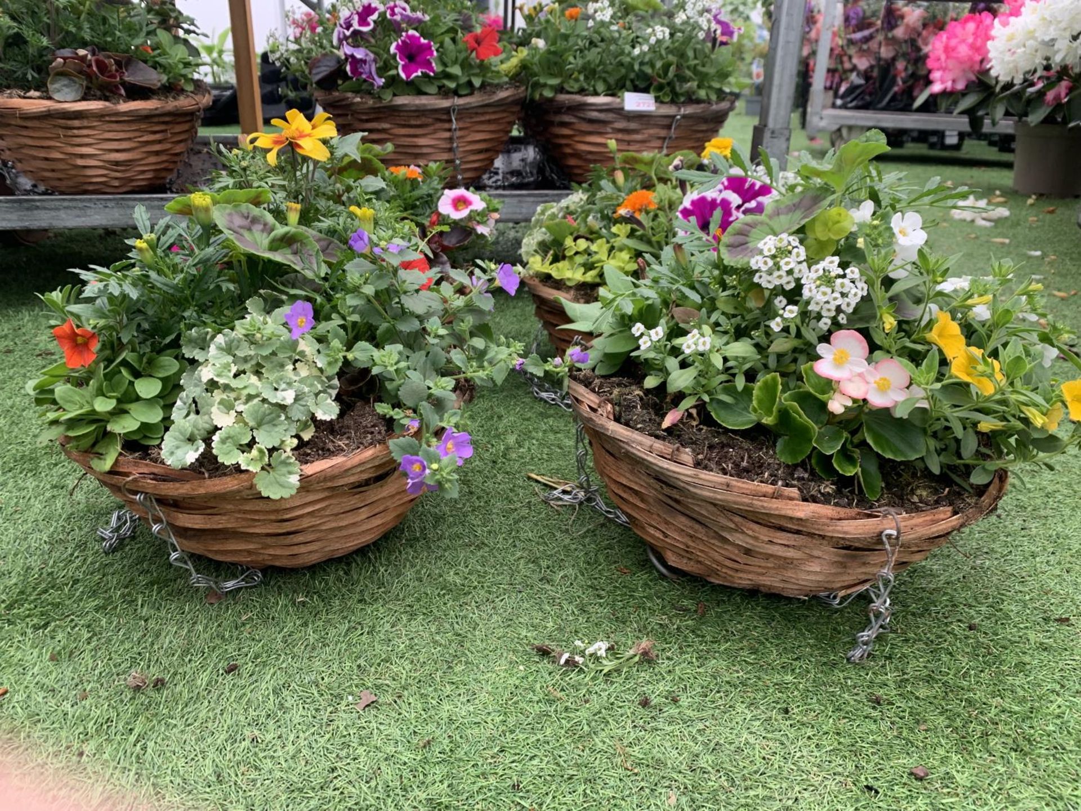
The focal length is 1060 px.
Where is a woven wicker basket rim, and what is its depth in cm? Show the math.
Pixel: (756, 488)
Edges: (575, 413), (981, 513)
Apparent span = sqrt((981 - 575)^2 + (513 - 413)^2) = 418 px
Real span: about 32.3 cm
Distance from the camera = focal length * real span / apparent span = 1060 * 32.3 / 418 = 81.9 cm
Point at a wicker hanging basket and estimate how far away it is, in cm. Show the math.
Pixel: (751, 517)
Edges: (599, 472), (927, 556)
Apparent span = sqrt((927 - 599)^2 + (556 - 472)^2) = 339 px
Real span: about 26.5 cm
Distance from the camera = focal length * real span / apparent span = 1060 * 26.5 / 339 = 82.9 cm
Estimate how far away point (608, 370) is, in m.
0.95
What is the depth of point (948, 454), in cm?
83.5
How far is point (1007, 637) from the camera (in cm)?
89.1
